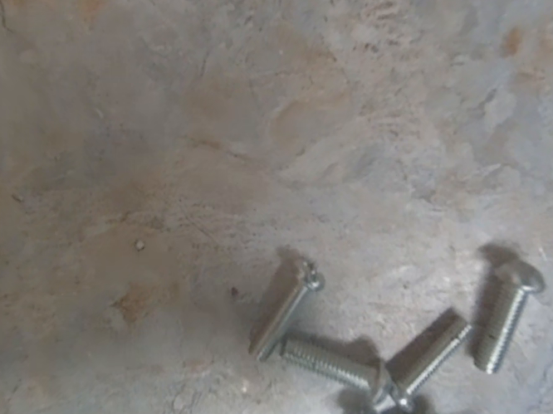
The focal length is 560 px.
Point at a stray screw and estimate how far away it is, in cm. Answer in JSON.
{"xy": [315, 357], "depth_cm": 11.7}
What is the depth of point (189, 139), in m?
0.108
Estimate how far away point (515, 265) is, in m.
0.112
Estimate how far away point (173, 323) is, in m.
0.115
